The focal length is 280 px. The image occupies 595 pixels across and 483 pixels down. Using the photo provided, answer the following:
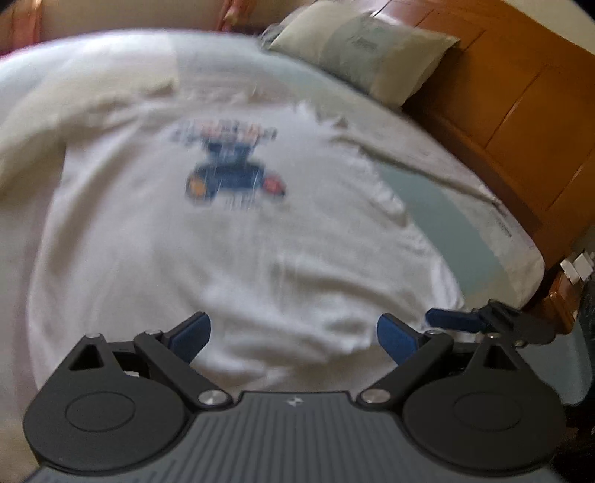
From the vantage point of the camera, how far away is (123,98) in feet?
1.068

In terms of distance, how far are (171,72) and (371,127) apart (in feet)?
1.470

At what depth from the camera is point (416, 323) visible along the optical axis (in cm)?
22.7

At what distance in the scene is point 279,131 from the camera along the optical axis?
1.252ft

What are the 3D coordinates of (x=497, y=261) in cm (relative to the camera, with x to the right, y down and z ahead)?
(32.4, 1.8, 35.6)

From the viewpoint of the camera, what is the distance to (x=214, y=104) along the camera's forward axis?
38.2 cm

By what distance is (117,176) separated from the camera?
0.748ft

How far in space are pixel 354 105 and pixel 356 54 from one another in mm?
277

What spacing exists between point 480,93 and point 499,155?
0.209 meters

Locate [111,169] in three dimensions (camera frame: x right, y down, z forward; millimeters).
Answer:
(-185, -81, 228)

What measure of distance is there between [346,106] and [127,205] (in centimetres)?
56.2

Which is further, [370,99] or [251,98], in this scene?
[370,99]

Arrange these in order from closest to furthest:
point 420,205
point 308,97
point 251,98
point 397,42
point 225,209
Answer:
point 225,209, point 420,205, point 251,98, point 308,97, point 397,42

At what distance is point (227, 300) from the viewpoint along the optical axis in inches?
7.42

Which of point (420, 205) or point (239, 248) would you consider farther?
point (420, 205)

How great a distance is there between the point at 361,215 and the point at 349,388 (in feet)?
0.640

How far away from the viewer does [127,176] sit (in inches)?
9.16

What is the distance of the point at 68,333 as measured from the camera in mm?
130

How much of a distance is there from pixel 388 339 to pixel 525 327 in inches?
6.49

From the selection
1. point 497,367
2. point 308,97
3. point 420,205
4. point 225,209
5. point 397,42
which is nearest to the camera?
point 497,367

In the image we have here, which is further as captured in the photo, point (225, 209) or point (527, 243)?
point (527, 243)

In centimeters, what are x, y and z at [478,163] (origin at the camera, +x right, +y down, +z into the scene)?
(51.9, -24.4, 63.0)

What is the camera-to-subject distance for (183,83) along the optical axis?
0.420 m
